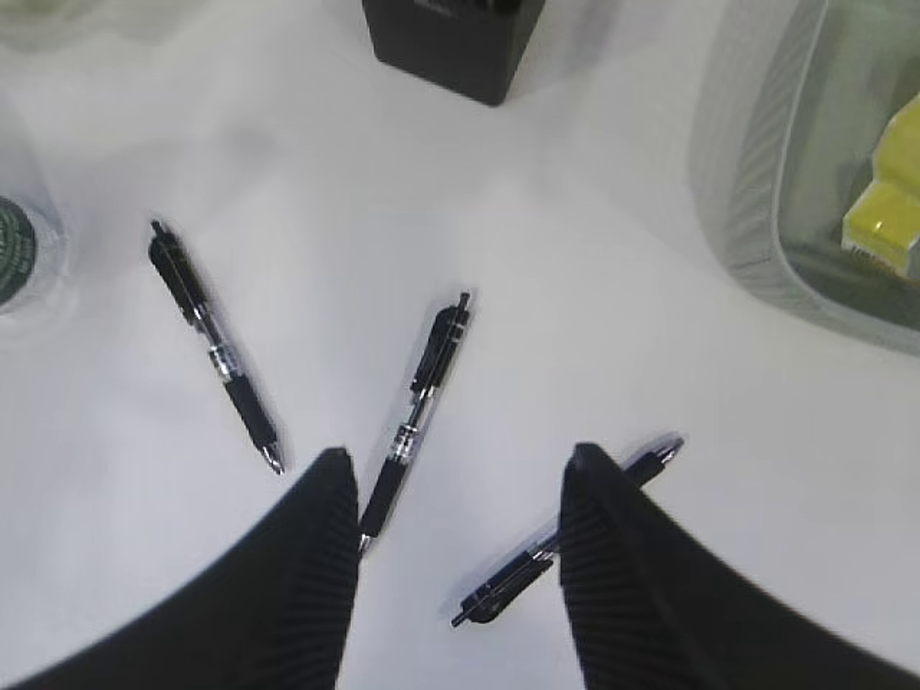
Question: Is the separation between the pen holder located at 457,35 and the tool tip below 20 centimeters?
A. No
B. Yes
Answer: A

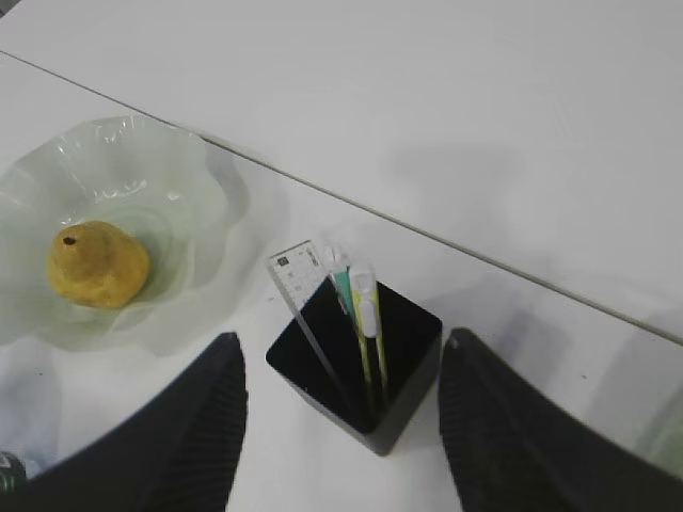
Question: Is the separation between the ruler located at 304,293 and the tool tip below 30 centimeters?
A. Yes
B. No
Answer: A

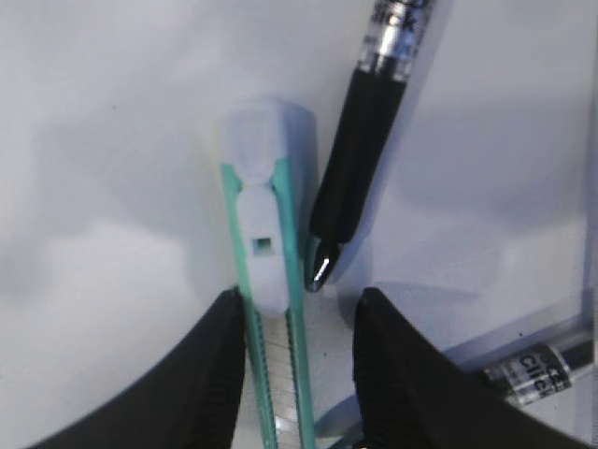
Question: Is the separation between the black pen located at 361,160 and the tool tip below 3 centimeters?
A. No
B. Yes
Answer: A

